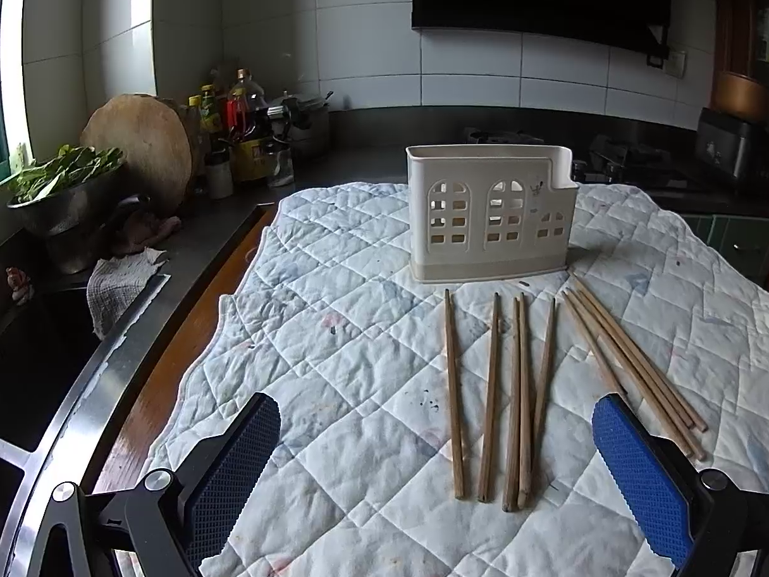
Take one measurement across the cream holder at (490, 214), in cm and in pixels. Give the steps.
Actual size: about 15.6 cm
Edges: (491, 145), (494, 279)
Size in the image = sqrt((494 - 491)^2 + (279 - 145)^2) = 134 px
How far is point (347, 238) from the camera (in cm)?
53.9
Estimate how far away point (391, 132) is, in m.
1.173
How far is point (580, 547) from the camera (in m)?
0.187
